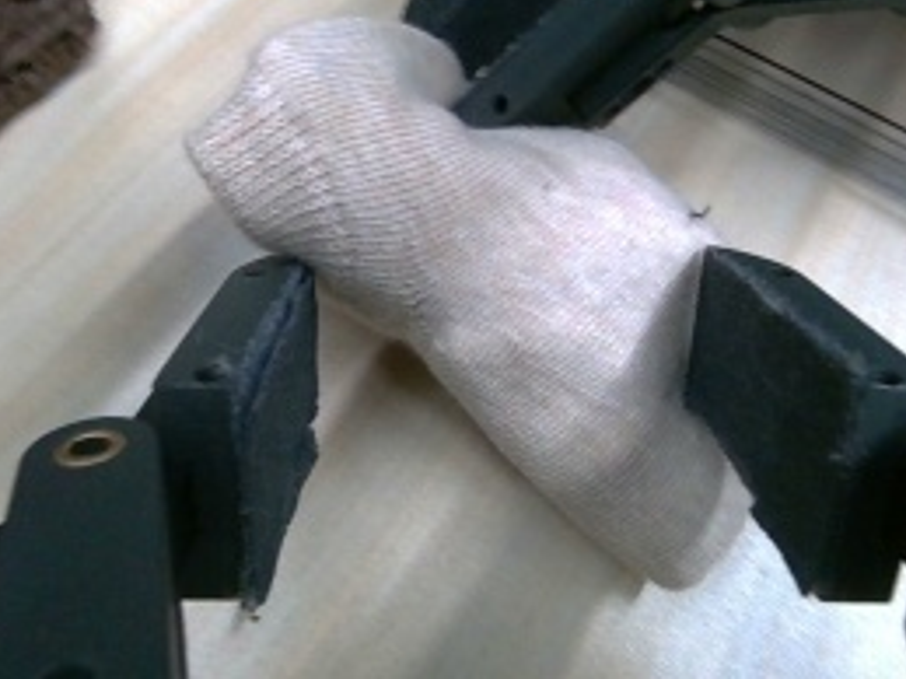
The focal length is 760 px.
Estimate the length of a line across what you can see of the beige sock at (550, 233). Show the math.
Physical size ≈ 4.0 cm
Opposite edges: (431, 369), (623, 151)
Size in pixels = √((623 - 431)² + (369 - 151)²) = 290 px
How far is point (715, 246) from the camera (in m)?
0.088
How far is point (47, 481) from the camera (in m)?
0.057
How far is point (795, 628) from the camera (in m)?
0.108
